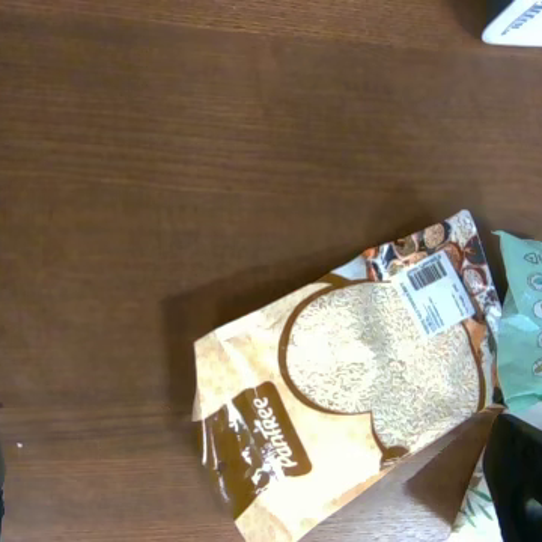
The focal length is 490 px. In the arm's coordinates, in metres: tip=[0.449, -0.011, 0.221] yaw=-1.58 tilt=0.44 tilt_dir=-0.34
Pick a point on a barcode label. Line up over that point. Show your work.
Barcode label: at (437, 301)
Where the gripper would land: (191, 309)
Error right in the picture ≈ 0.165 m
Error up in the picture ≈ 0.006 m
Picture right, in the arm's axes = (cos(yaw), sin(yaw)) = (cos(-1.58), sin(-1.58)) = (-0.009, -1.000)
Picture up, in the arm's axes = (-sin(yaw), cos(yaw)) = (1.000, -0.009)
Move = error right × picture right + error up × picture up = 0.165 × (-0.009, -1.000) + 0.006 × (1.000, -0.009) = (0.005, -0.165) m
Target = tip + move = (0.449, -0.011) + (0.005, -0.165) = (0.454, -0.176) m
Length of the move = √(0.005² + (-0.165)²) = 0.165 m
Lined up before the move (within 0.02 m)? 0.165 ≥ 0.02, so no
